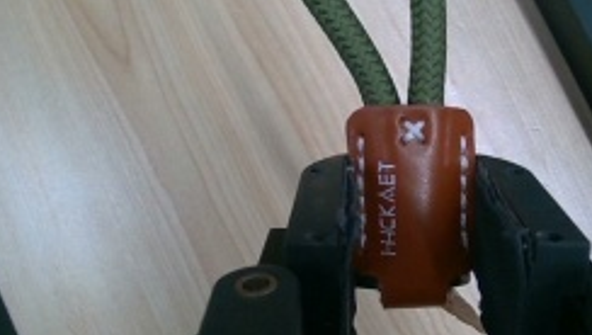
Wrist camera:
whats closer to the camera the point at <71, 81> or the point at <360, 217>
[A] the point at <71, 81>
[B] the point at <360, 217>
[B]
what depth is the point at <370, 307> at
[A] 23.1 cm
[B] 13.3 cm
[A]
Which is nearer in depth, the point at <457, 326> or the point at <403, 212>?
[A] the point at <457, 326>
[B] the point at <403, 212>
[B]
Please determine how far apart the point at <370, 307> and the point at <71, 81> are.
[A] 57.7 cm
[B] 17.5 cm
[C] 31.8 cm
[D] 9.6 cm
[B]
